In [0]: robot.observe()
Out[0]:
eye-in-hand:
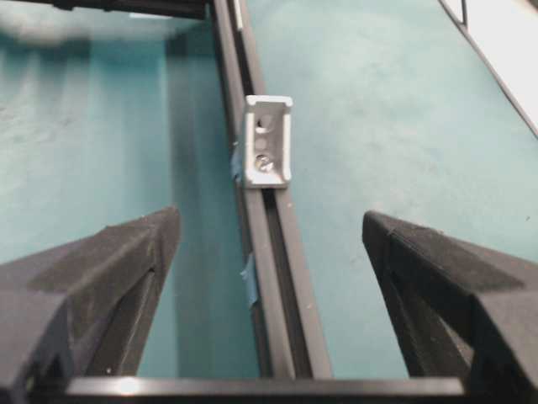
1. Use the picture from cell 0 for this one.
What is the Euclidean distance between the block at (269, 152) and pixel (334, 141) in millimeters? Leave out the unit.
86
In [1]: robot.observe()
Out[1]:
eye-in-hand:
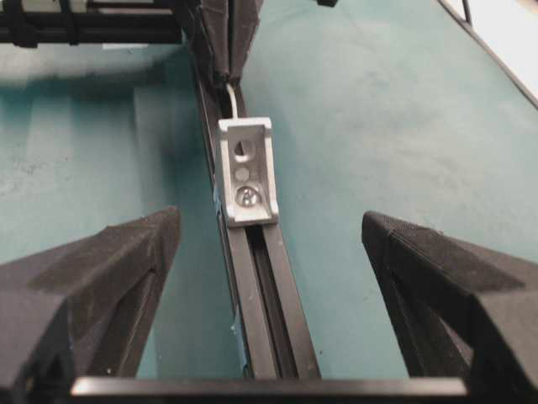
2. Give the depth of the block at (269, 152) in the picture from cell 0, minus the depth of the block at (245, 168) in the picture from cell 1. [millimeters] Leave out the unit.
31
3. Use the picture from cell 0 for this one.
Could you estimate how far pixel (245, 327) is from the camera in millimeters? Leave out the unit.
216
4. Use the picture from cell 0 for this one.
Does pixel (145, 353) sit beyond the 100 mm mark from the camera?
Yes
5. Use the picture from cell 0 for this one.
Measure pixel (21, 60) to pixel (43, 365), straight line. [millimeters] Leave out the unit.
266
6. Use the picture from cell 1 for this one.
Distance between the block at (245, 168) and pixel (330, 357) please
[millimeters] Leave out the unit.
76
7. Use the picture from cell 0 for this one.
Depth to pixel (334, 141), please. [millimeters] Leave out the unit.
307
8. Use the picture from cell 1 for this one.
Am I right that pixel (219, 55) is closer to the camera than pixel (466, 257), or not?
No
